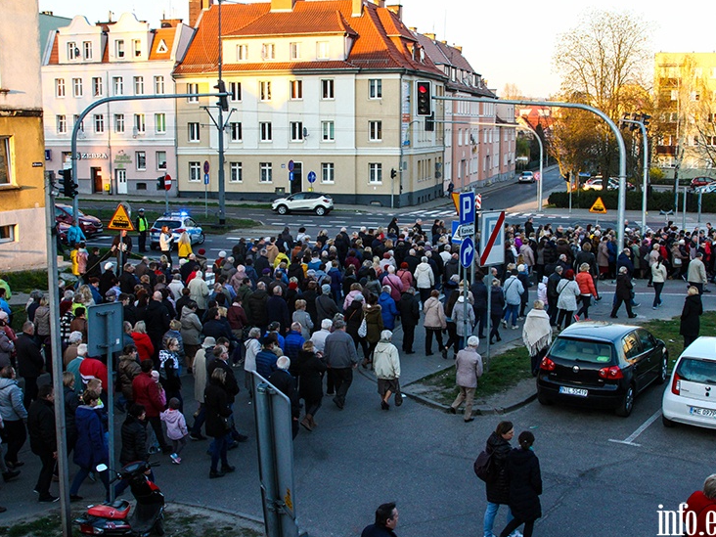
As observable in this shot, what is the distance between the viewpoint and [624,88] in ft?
189

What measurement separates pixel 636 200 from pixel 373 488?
52.6 metres

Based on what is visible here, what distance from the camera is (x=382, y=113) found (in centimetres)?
5498

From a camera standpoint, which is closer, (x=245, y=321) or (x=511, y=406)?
(x=511, y=406)

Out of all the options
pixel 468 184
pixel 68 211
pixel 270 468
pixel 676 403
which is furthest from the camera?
pixel 468 184

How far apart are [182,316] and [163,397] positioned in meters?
3.57

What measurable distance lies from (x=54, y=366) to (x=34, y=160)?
59.5 feet

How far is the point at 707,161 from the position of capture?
7400 cm

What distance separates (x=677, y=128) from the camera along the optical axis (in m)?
62.9

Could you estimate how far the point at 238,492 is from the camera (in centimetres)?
1026

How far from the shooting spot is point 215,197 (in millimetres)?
59763

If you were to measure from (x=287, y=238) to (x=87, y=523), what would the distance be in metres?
17.4

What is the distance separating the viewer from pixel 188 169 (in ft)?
197

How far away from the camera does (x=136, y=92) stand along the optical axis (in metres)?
60.3

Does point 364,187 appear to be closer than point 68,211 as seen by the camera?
No

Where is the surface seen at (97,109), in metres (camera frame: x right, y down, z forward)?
(-19.58, -11.98, 61.30)

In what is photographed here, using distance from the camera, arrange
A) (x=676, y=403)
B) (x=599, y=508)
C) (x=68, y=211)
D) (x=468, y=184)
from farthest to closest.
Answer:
(x=468, y=184) → (x=68, y=211) → (x=676, y=403) → (x=599, y=508)

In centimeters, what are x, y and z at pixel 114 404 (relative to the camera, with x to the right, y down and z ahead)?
(-385, 215, 1292)

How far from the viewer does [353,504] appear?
387 inches

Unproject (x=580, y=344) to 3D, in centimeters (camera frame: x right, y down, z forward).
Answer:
(362, 124, 1314)

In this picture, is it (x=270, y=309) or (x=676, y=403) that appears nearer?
(x=676, y=403)

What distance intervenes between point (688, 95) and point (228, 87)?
37730 millimetres

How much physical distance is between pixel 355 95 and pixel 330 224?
1360 centimetres
